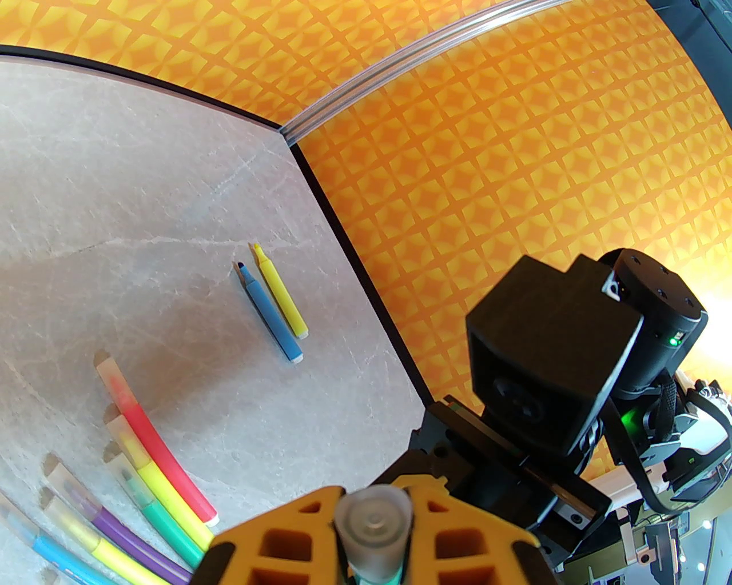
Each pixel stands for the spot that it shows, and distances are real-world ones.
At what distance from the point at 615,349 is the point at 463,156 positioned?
662 millimetres

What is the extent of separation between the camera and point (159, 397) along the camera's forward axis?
0.798 feet

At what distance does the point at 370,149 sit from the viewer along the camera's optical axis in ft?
2.34

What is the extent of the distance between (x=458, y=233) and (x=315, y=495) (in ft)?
2.17

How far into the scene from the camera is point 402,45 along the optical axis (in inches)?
24.08

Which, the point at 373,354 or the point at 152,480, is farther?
the point at 373,354

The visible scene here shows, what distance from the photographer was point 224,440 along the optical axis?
27.9cm

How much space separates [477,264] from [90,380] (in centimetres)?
64.1

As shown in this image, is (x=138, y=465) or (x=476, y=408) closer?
(x=138, y=465)

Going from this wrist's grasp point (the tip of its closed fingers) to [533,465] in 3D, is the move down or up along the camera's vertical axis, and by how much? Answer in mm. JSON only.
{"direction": "down", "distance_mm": 20}

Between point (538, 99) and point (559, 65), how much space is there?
0.325ft

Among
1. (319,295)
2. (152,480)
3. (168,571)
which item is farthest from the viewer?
(319,295)

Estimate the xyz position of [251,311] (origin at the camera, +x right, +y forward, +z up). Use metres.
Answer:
(-0.115, 0.384, -0.005)

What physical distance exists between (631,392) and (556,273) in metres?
0.12

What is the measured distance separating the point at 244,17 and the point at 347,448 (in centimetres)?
57.0

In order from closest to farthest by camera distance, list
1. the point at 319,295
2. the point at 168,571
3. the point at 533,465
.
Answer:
the point at 533,465, the point at 168,571, the point at 319,295

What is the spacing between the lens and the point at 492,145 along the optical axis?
2.095 feet

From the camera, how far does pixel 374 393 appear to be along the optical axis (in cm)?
53.8

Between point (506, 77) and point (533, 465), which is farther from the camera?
point (506, 77)

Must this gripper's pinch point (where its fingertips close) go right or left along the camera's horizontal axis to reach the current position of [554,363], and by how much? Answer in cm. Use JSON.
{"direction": "right", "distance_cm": 5.1}

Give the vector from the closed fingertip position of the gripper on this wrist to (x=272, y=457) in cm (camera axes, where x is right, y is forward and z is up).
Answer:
(-7.5, 22.2, -8.7)

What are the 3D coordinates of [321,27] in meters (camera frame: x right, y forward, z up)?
(-0.066, 0.468, 0.434)

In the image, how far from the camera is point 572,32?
52.5 centimetres

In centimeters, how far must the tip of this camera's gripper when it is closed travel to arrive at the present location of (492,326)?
5.6

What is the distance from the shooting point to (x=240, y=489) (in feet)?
0.87

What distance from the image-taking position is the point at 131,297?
256 millimetres

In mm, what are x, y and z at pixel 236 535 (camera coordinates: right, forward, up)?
(-25, 63, -45)
